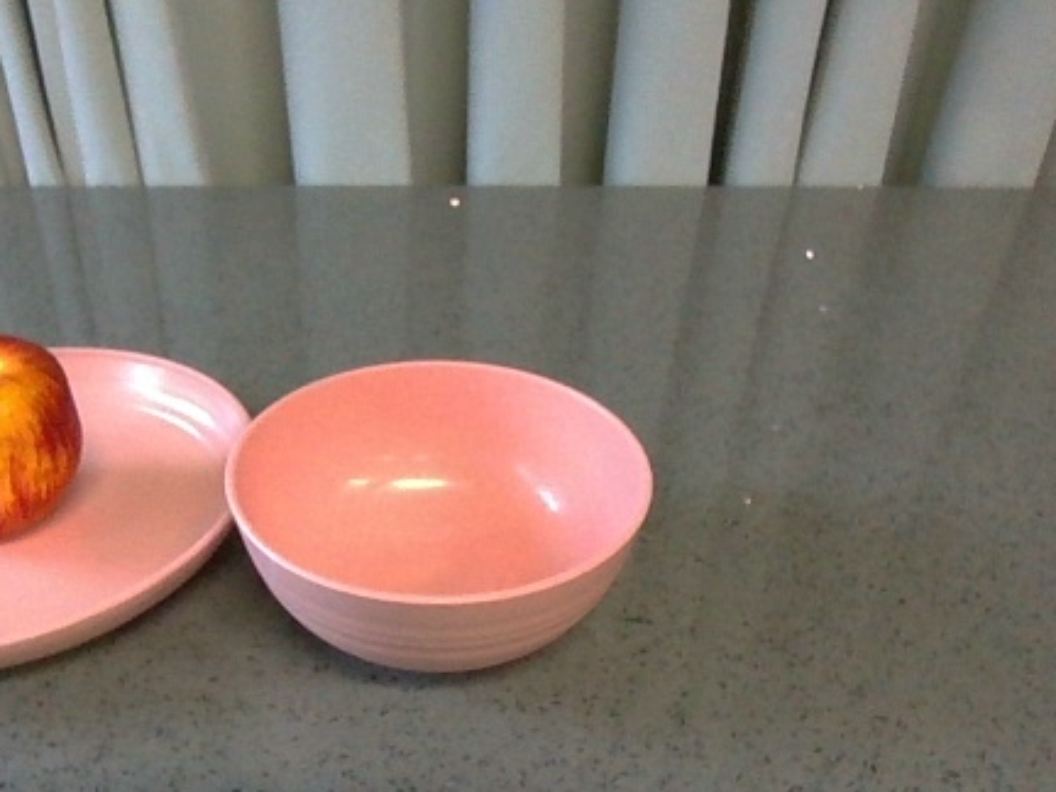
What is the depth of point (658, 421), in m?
0.428
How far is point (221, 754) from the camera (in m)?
0.279
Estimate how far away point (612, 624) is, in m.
0.323
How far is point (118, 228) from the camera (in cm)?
66.2
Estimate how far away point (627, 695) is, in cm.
29.6
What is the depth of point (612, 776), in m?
0.272
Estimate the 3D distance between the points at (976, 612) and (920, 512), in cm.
5.8
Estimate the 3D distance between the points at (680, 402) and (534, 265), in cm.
17.7
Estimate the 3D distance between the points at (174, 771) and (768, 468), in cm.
27.2
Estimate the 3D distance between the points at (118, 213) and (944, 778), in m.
0.602
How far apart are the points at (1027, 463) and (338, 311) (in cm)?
33.7
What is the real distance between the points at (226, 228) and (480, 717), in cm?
46.4
